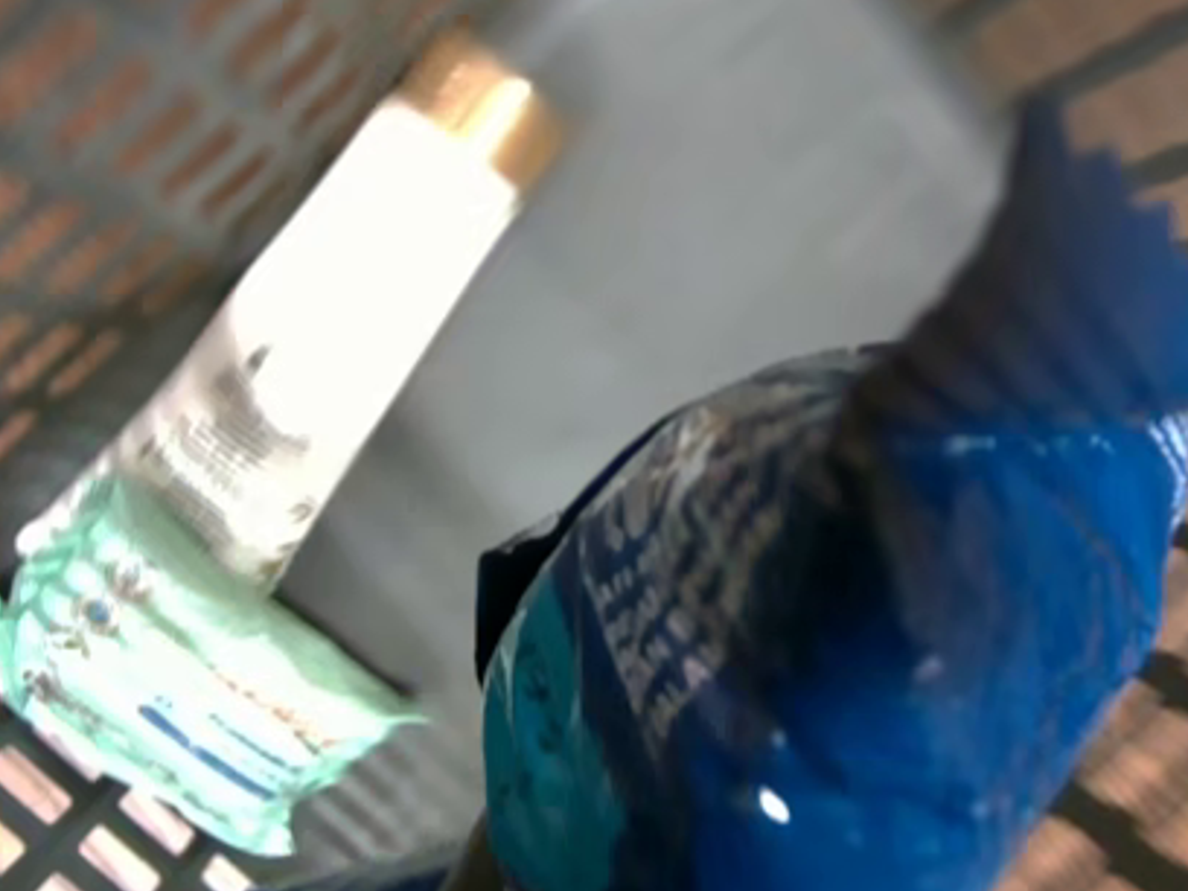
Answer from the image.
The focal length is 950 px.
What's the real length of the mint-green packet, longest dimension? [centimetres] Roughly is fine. about 11 centimeters
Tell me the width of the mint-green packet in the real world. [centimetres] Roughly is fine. about 7 centimeters
